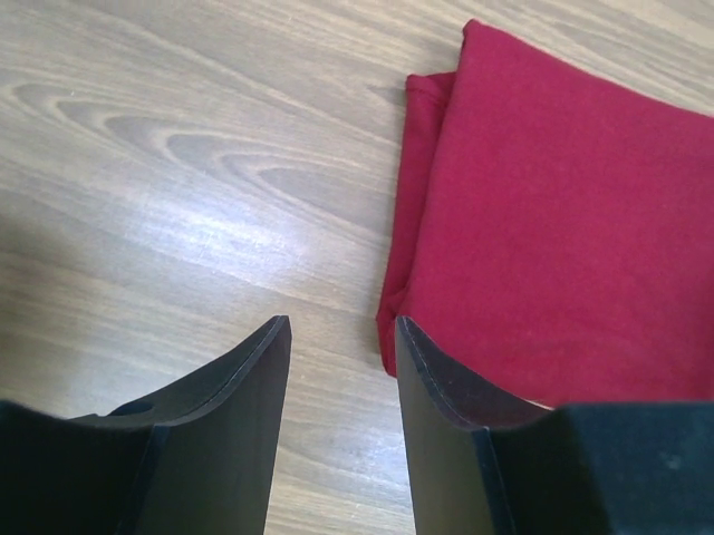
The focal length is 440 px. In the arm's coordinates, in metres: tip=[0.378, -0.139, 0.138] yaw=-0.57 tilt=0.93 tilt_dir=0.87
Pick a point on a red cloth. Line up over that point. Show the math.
Red cloth: pixel (551, 259)
Spot straight below the gripper: (315, 312)
Offset right in the picture: about 0.149 m
Offset up in the picture: about 0.034 m
Picture right, in the arm's axes = (cos(yaw), sin(yaw)) = (cos(-0.57), sin(-0.57)) = (0.842, -0.540)
Picture up, in the arm's axes = (-sin(yaw), cos(yaw)) = (0.540, 0.842)
Move = offset right * picture right + offset up * picture up = 0.149 * (0.842, -0.540) + 0.034 * (0.540, 0.842) = (0.144, -0.052) m
New position = tip + move = (0.378, -0.139) + (0.144, -0.052) = (0.522, -0.191) m
Distance to move = sqrt(0.144^2 + (-0.052)^2) = 0.153 m
Lined up already (within 0.02 m)? 0.153 >= 0.02, so no
